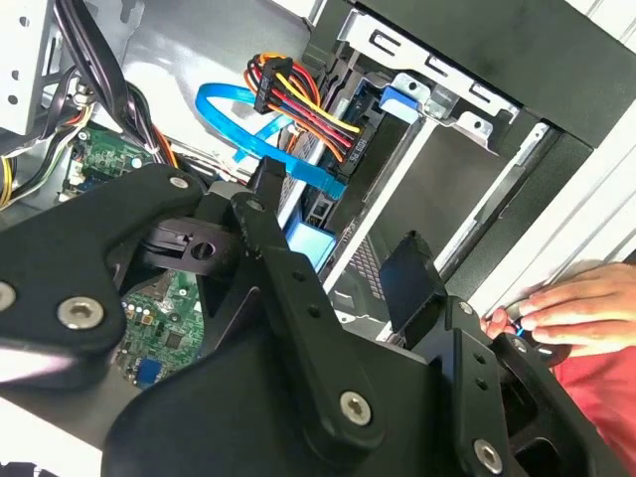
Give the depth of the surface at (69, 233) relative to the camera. Close to 7.2cm.
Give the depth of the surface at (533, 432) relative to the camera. Close to 9.2cm.
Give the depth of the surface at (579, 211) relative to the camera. Close to 39.1cm.
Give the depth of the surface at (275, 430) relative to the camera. Close to 6.1cm.
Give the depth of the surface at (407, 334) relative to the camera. Close to 12.1cm.
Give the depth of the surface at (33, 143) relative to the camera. Close to 23.8cm.
